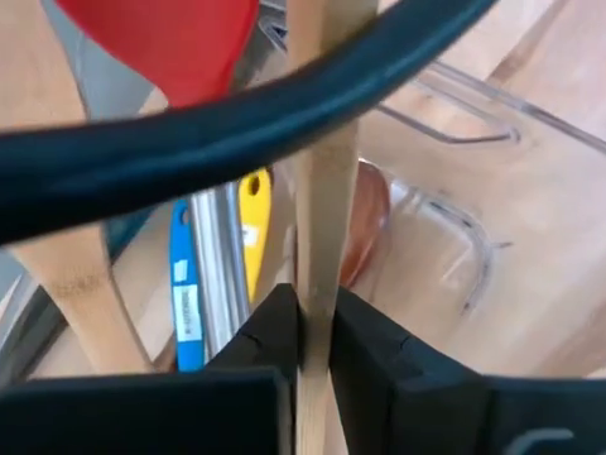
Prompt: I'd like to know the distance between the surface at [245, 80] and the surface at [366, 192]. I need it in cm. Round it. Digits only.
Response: 9

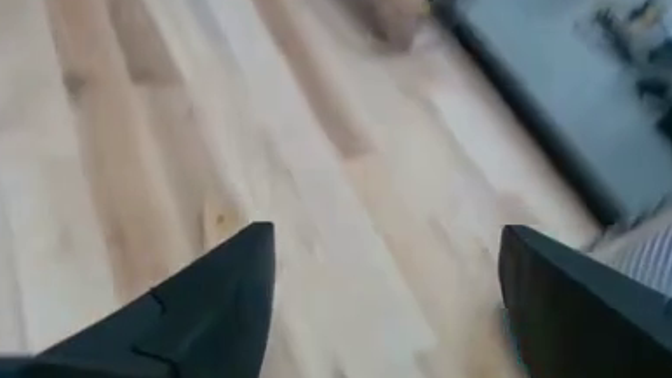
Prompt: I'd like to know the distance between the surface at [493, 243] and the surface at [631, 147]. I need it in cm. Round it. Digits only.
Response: 238

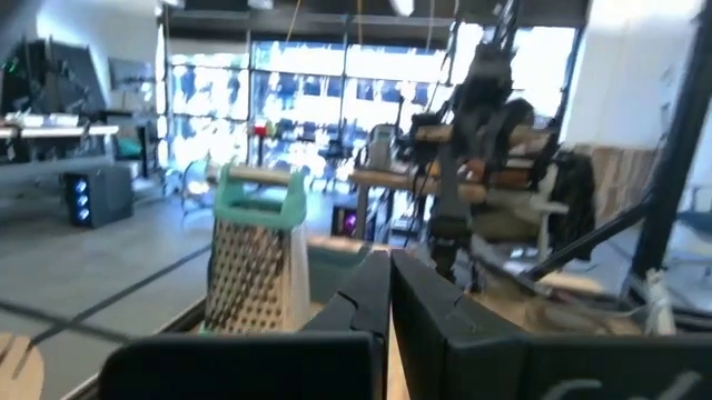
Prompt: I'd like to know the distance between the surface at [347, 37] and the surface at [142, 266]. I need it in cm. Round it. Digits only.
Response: 335

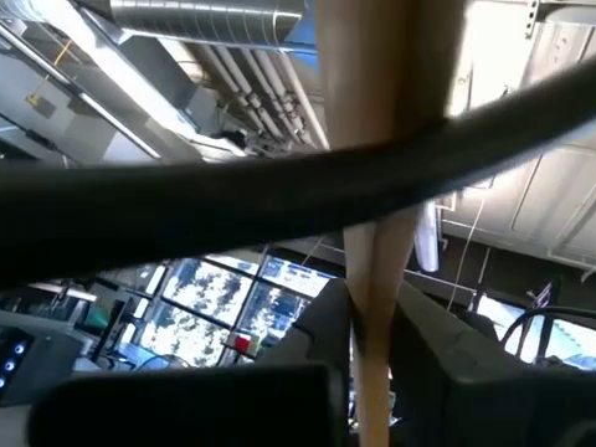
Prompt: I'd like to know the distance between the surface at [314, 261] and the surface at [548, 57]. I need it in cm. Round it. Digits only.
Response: 342

